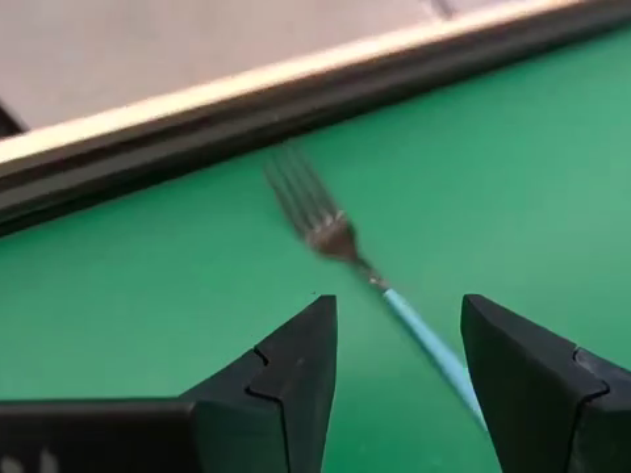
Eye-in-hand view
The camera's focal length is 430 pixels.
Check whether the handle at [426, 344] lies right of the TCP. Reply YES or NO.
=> YES
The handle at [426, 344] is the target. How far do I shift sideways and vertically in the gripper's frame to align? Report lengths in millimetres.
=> 17 millimetres to the right and 48 millimetres down
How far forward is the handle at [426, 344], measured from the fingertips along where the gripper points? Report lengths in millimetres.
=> 58 millimetres
